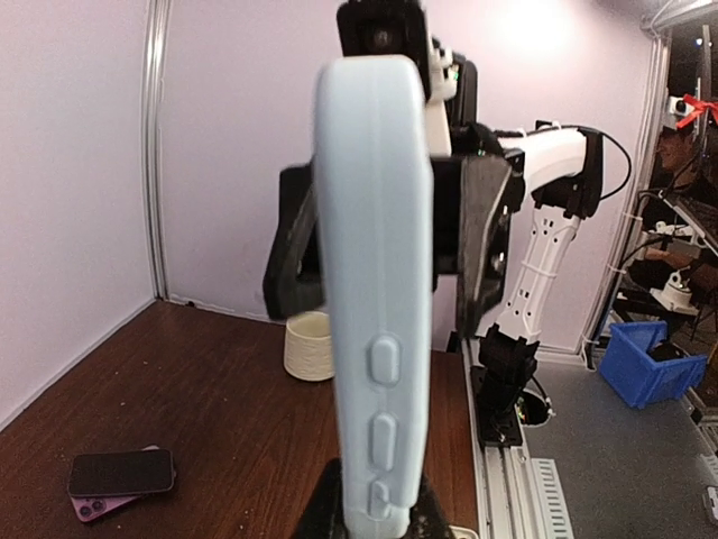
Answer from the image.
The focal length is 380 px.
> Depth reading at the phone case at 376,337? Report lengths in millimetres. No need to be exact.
46 millimetres.
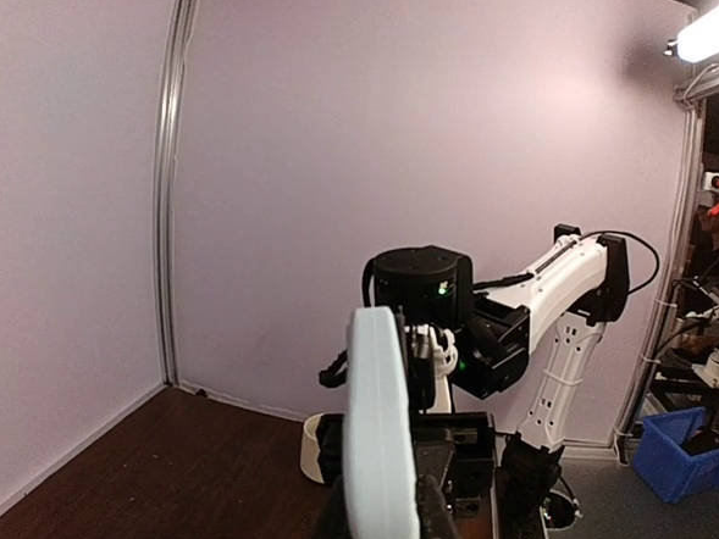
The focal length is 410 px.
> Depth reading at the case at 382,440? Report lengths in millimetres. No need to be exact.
66 millimetres.
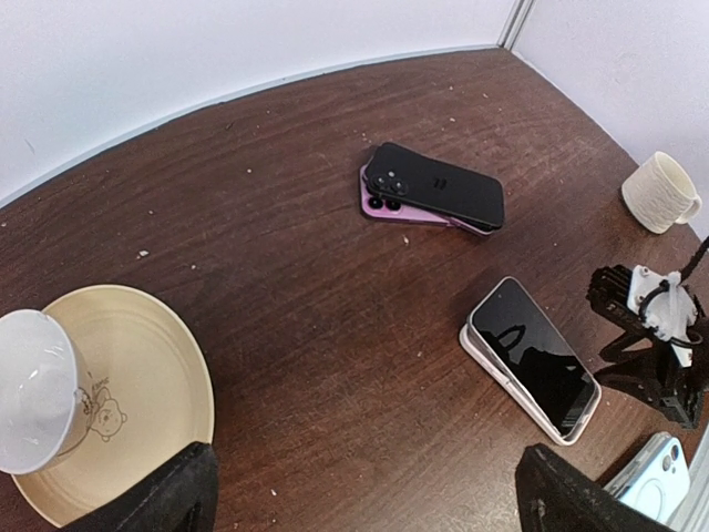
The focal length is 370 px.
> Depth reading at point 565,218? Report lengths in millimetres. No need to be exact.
416 millimetres.
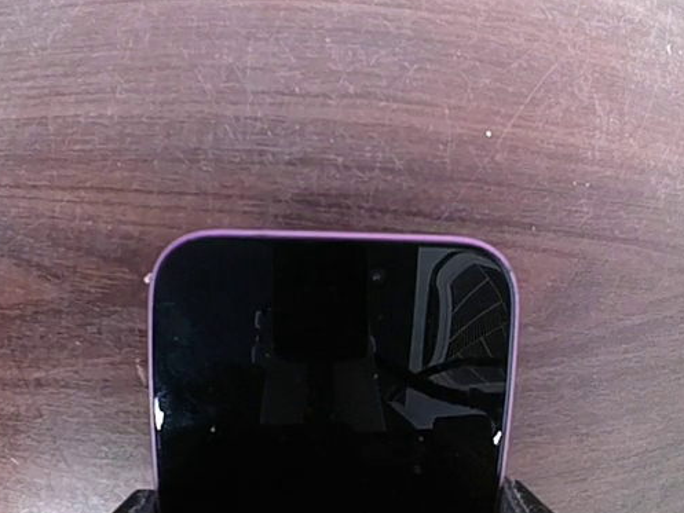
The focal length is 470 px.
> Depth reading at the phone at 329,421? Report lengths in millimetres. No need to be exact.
85 millimetres.
